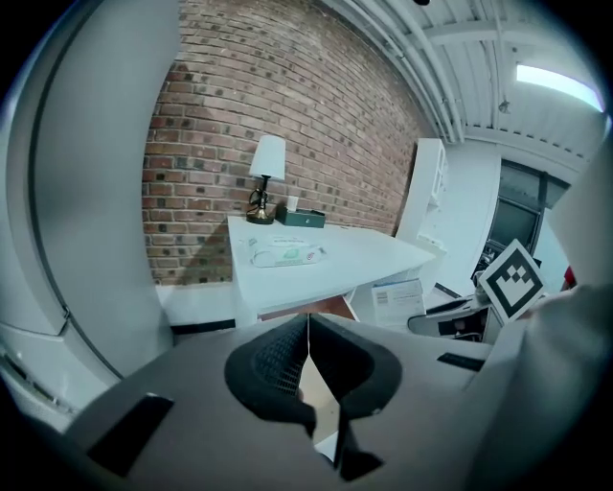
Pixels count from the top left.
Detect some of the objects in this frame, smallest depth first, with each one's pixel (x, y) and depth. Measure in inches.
white wet wipes pack: [270, 251]; 11.3 in
table lamp: [269, 157]; 21.7 in
green tissue box: [315, 219]; 31.0 in
white shelf cabinet: [426, 190]; 51.9 in

